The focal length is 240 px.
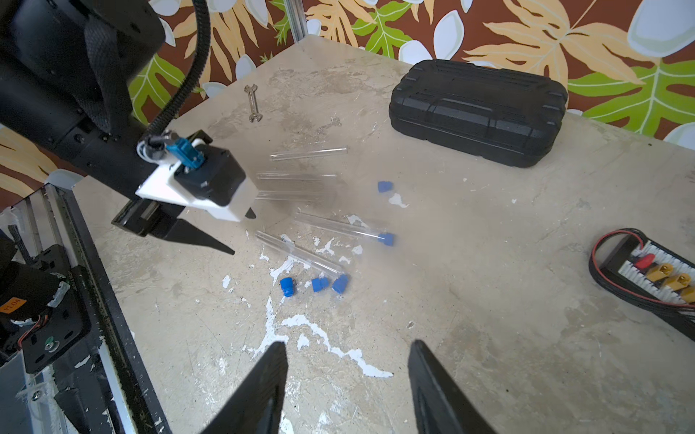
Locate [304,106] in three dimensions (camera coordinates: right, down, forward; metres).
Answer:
(-0.093, -0.229, 0.545)

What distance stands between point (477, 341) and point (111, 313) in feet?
1.613

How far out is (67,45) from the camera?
14.7 centimetres

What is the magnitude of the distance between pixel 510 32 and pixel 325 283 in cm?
51.2

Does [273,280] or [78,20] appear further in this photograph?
[273,280]

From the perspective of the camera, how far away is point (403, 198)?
37.9 cm

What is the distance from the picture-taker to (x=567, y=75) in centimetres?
41.4

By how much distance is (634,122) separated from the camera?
39.4cm

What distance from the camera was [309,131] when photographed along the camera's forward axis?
0.495 m

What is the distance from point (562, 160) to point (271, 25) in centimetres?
77.8

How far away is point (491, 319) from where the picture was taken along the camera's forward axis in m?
0.274

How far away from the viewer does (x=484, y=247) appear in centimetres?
32.0

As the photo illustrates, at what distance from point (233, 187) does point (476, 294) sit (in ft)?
0.933

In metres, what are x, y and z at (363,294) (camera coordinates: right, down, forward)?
(0.023, 0.093, 0.310)

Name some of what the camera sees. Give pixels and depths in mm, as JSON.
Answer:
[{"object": "stoppers", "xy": [319, 284], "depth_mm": 314}]

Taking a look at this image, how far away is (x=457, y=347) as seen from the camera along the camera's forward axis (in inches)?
10.44

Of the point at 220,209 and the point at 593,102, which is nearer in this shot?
the point at 220,209
